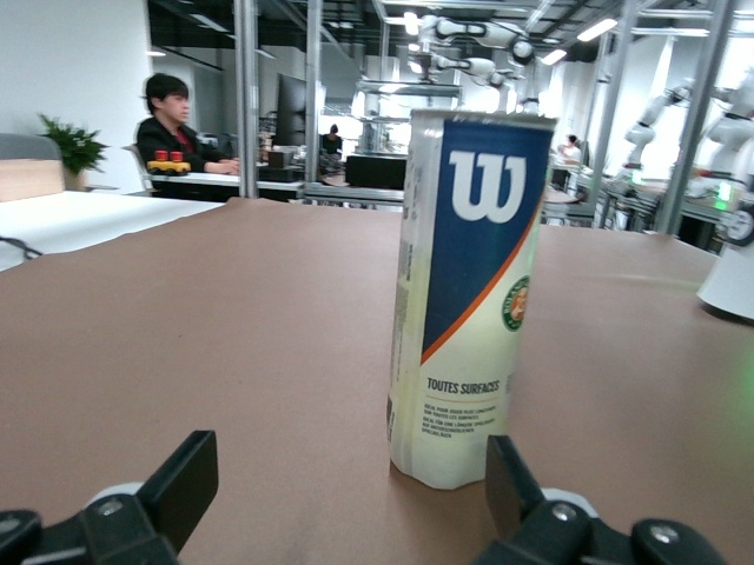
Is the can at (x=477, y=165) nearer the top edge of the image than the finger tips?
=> yes
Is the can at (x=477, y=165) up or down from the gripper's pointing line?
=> up
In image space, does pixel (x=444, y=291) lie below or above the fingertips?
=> above
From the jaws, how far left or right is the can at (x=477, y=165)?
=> 54 mm to the right
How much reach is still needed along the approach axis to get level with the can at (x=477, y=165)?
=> 54 mm
